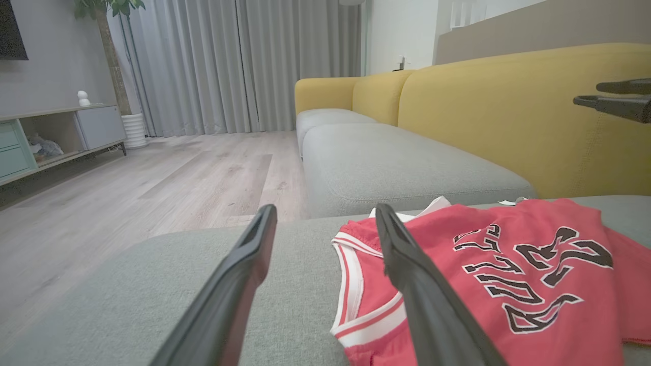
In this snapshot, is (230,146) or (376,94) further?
(230,146)

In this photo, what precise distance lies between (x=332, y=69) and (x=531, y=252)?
3594mm

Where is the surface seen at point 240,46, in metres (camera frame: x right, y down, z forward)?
(-1.071, -1.883, 3.117)

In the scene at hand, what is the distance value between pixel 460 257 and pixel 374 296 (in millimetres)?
101

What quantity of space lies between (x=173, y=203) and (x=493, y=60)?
160.7 cm

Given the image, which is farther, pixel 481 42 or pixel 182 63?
pixel 182 63

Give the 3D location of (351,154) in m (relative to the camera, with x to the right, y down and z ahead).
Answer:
(0.085, -0.126, 0.807)

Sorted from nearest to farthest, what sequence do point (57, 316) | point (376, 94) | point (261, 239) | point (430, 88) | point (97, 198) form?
point (261, 239) → point (57, 316) → point (430, 88) → point (97, 198) → point (376, 94)

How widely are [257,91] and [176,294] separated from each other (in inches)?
138.32

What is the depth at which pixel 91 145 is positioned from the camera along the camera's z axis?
1.95 metres

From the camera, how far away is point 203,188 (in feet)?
5.05

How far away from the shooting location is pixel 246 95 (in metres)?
3.34

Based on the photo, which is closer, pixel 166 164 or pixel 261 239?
pixel 261 239

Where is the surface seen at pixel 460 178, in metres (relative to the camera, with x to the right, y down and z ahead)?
(0.340, -0.039, 0.617)

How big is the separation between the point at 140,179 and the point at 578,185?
2.25 metres

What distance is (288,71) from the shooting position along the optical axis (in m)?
3.31

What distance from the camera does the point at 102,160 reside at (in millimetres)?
2230

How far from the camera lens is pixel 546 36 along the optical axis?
90.0 cm

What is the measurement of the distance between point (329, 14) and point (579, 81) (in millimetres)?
3338

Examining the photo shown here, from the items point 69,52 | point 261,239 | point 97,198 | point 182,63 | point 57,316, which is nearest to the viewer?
point 261,239

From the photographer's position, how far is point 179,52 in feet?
9.96

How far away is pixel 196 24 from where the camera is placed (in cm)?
295.6

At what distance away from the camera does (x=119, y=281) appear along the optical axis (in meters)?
0.28
